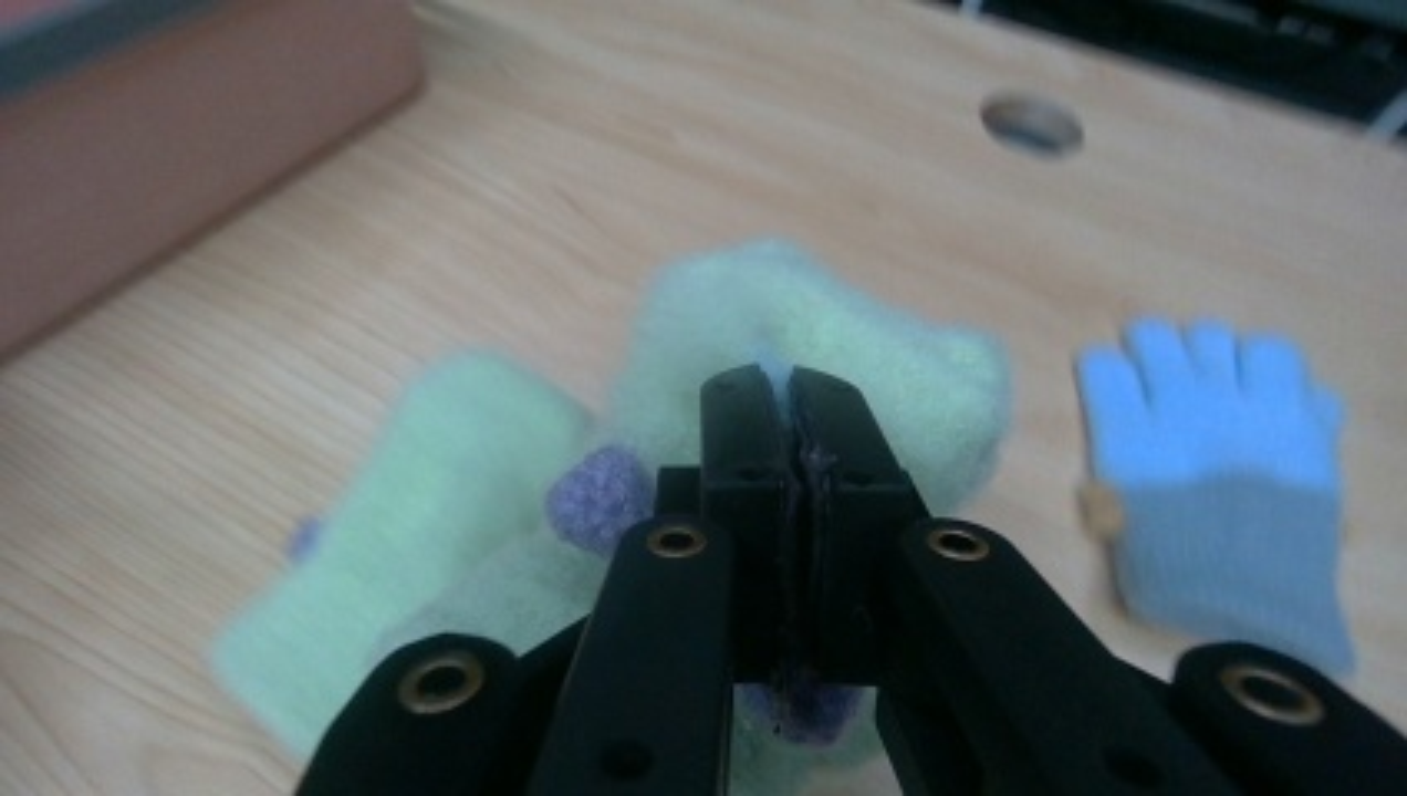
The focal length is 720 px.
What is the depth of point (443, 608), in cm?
16.0
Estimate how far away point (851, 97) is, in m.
0.352
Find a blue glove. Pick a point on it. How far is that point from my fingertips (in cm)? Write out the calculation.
Where the fingertips would meet: at (759, 439), depth ≈ 11.2 cm
Blue glove: at (1212, 419), depth ≈ 23.6 cm
Forward = object depth − fingertip depth = 23.6 − 11.2 = 12.4 cm
Right of the fingertips ≈ 15.9 cm
Down from the fingertips ≈ 0.1 cm
Straight-line distance = √(forward² + right² + down²) = √(12.4² + 15.9² + 0.1²) = 20.2 cm
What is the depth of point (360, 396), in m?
0.237
